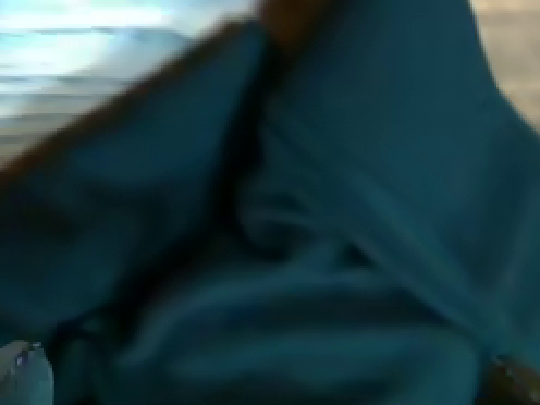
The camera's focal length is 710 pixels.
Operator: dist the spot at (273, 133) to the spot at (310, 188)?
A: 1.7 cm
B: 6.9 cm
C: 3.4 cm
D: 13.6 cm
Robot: A: 1.7 cm
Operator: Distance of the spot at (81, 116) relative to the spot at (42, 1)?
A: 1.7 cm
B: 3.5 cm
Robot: B: 3.5 cm
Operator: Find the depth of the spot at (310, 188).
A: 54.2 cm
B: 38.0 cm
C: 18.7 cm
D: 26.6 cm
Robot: C: 18.7 cm
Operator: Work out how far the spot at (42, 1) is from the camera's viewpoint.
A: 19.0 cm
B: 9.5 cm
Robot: A: 19.0 cm
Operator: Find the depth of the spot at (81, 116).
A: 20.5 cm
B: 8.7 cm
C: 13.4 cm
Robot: A: 20.5 cm
